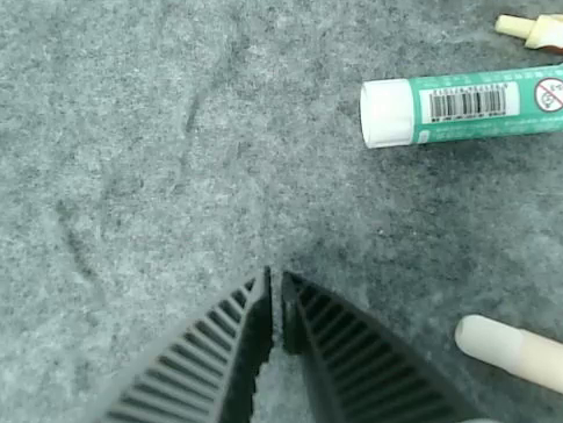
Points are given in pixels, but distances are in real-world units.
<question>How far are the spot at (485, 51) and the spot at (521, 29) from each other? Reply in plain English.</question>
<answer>Estimated: 1.2 centimeters.</answer>
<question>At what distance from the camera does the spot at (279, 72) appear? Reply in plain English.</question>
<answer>Its depth is about 17.3 centimeters.</answer>
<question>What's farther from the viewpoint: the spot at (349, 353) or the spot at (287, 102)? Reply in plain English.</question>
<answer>It would be the spot at (287, 102).</answer>
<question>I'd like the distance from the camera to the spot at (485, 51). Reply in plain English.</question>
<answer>The spot at (485, 51) sits about 16.9 centimeters away.</answer>
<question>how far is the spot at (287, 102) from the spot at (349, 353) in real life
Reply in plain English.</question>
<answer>It's about 9.5 centimeters.</answer>
